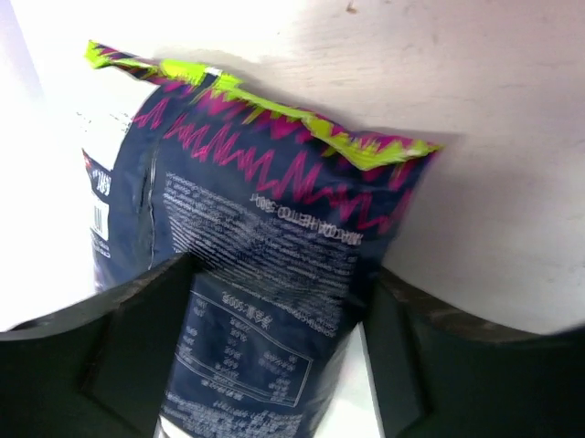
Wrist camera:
pixel (402, 109)–pixel (311, 295) distance (cm): 6.6
pixel (319, 245) camera distance (cm): 10.6
deeper of pixel (237, 422) and pixel (189, 188): pixel (237, 422)
depth of pixel (345, 249) (cm): 10.5
distance camera to pixel (402, 109) (cm): 11.3
pixel (311, 295) depth (cm): 11.6
lens-to-pixel (465, 192) distance (cm): 11.0
pixel (189, 188) ↔ pixel (237, 422) distance (cm): 11.4
